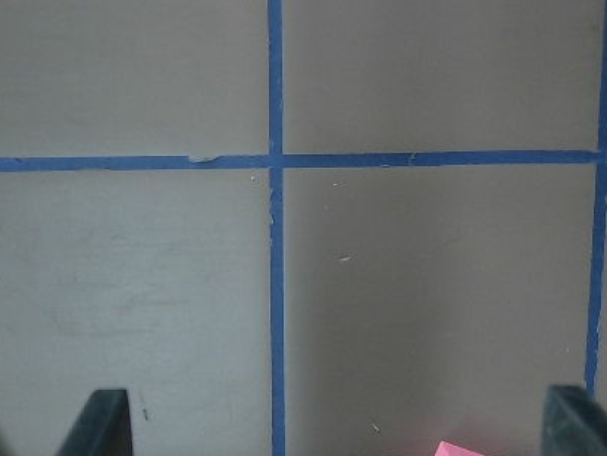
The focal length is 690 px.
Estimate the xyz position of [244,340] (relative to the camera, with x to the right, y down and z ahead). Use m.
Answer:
(-0.044, 0.085, 0.515)

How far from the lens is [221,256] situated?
0.51 m

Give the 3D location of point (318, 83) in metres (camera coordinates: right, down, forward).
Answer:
(0.010, -0.103, 0.492)

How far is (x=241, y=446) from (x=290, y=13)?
0.32 metres

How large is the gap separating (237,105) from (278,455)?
26.7 cm

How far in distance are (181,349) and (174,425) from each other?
0.200 ft

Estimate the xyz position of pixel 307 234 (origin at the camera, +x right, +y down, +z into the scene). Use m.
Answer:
(0.003, 0.005, 0.506)

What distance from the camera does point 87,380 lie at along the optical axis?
0.52 metres

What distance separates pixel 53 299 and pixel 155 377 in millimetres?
95

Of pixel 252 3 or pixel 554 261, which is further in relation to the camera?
pixel 554 261

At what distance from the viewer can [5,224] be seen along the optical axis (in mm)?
498

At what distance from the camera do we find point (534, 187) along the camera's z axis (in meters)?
0.51

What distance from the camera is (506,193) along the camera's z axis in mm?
507

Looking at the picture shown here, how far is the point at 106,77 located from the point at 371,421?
0.32 metres

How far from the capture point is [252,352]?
0.52 metres

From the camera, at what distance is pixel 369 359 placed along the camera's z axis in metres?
0.52

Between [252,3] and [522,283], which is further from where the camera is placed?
[522,283]

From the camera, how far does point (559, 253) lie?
51.4 centimetres

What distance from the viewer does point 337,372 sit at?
0.52m

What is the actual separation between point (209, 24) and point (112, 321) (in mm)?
228
